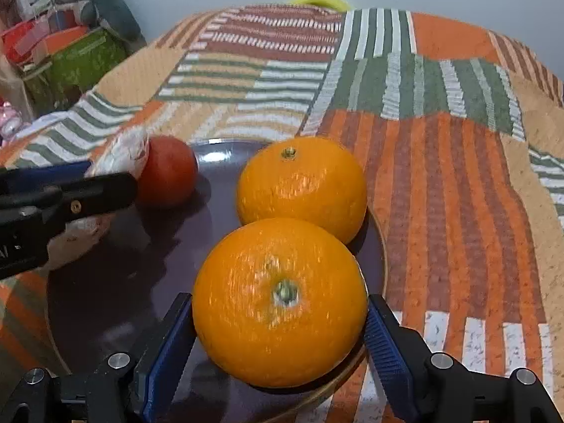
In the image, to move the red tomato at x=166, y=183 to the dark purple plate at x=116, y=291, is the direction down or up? down
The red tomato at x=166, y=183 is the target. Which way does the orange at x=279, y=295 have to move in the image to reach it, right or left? left
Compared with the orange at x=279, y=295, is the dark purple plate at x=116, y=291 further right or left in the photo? left
